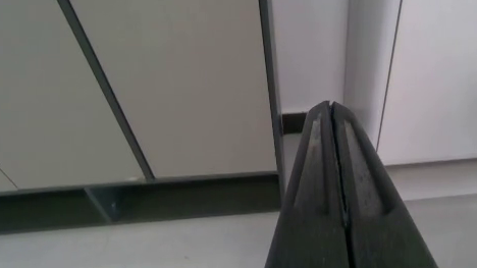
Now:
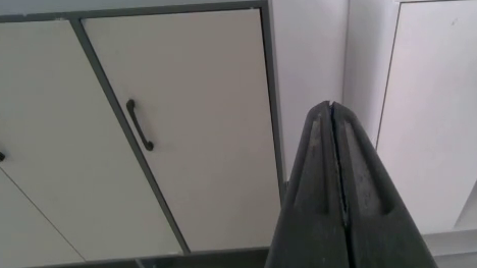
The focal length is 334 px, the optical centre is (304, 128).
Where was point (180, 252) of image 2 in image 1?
[142, 177]
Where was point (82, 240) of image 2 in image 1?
[7, 155]
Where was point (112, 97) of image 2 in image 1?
out of view
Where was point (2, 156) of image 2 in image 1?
out of view
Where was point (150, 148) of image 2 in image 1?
out of view
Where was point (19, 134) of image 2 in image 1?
out of view
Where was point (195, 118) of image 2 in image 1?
out of view
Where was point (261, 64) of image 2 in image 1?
out of view
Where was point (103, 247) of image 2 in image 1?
[38, 166]
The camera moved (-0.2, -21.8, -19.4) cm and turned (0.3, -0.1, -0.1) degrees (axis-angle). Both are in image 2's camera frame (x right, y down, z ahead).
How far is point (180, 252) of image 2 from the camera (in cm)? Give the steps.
Same point in image 1: (142, 177)
Lens distortion: small
With the camera's turn undone = (142, 177) rotated by (-0.3, 0.1, 0.1) degrees = (143, 178)
Disparity in y = 178 - 252 = -74 px
Pixels from centre = 178 - 128 = 50 px
Depth = (focal length * move down - pixels from centre * move ahead) / disparity = (334 * (-21.8) - 50 * (-19.4)) / (-74) = (-7281.2 - (-970)) / (-74) = -6311.2 / (-74) = 85.3 cm
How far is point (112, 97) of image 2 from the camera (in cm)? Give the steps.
Same point in image 1: out of view, so can't triangulate
Estimated depth ~ 54.7 cm
